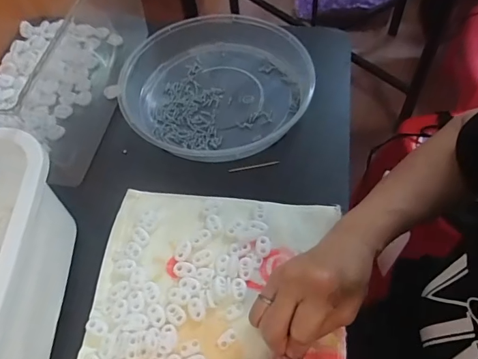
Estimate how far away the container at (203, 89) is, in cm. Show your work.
Edges: (113, 87), (315, 87)
Physical span ≈ 25.4 cm
Span in the image = 315 - 113 = 202 px
Focal length ≈ 400 px
Distance from the camera = focal length × physical span / span in the image = 400 × 25.4 / 202 = 50.3 cm
